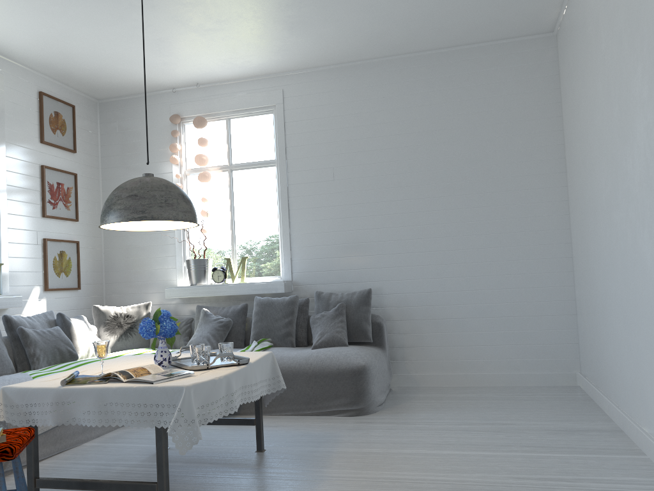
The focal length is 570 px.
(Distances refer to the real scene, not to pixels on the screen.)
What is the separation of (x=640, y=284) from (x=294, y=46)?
4.12m

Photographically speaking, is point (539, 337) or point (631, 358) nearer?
point (631, 358)

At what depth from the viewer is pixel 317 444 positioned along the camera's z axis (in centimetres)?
415

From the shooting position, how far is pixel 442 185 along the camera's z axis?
6.21m

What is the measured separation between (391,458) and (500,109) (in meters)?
4.00

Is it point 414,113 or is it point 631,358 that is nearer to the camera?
point 631,358

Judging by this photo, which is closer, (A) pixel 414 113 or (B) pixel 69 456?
(B) pixel 69 456

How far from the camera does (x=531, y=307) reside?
5941mm

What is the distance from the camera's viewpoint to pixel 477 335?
19.9 ft

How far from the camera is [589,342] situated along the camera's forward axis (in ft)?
17.2

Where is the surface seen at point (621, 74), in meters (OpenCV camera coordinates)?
(1.90, -1.17, 3.65)

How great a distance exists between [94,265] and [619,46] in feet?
19.9

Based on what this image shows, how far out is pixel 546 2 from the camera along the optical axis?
5278mm

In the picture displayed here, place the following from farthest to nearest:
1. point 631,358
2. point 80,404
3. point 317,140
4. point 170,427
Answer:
point 317,140 > point 631,358 > point 80,404 > point 170,427

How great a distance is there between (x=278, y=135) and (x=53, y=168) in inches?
101

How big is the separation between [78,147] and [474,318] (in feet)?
16.7

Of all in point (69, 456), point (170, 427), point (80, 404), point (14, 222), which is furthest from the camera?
point (14, 222)

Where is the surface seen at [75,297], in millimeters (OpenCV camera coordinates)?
(-2975, 493, 6687)

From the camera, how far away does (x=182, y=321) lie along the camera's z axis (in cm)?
648

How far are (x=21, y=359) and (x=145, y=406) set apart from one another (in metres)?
2.98

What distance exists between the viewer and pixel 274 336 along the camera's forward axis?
19.3ft

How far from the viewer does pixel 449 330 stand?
6142 mm

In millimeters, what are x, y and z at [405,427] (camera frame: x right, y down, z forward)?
(627, 1363, 4503)
